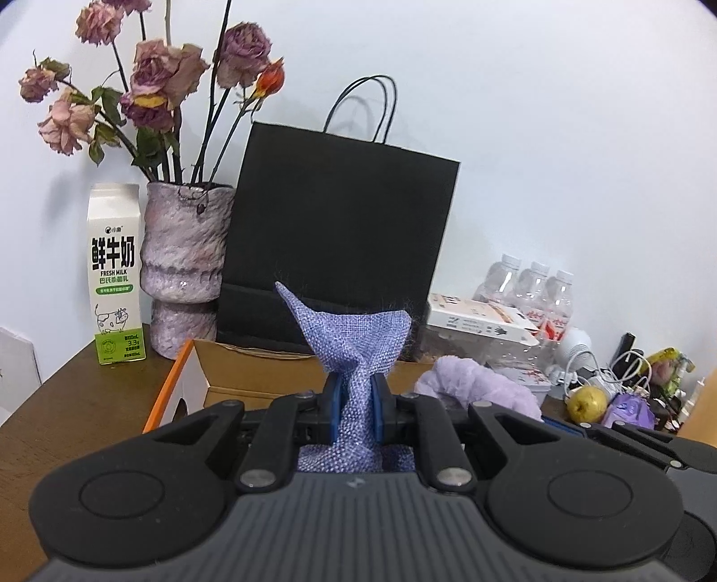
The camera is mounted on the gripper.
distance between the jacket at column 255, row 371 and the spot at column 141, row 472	jacket not visible
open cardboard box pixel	column 251, row 372
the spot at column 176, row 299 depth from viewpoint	37 cm
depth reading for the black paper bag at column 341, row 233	38 cm
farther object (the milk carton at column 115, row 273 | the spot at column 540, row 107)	the spot at column 540, row 107
